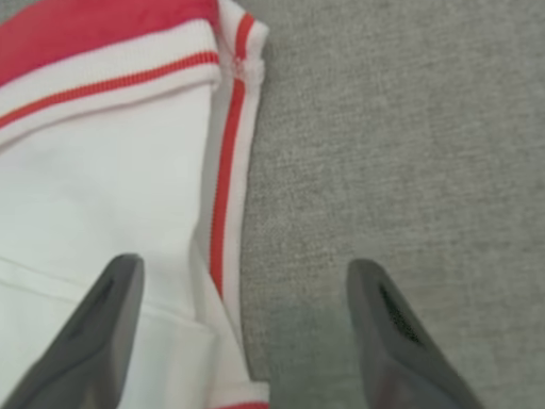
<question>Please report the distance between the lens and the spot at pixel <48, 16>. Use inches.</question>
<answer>5.7 in</answer>
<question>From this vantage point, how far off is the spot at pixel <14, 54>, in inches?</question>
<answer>5.7 in</answer>
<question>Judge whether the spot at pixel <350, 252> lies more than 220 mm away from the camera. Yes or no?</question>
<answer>no</answer>
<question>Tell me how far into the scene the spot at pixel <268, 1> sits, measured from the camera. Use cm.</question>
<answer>15.1 cm</answer>
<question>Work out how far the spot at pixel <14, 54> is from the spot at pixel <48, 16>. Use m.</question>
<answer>0.014 m</answer>
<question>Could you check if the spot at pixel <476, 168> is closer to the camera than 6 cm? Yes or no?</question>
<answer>no</answer>
